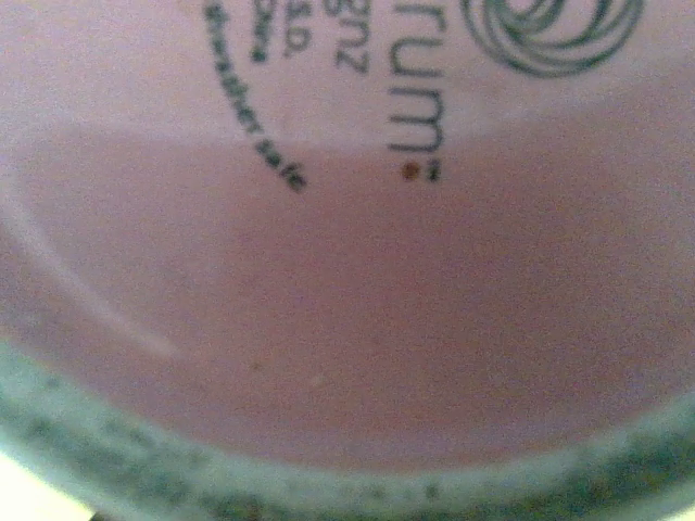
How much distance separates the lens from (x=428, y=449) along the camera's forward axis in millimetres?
44
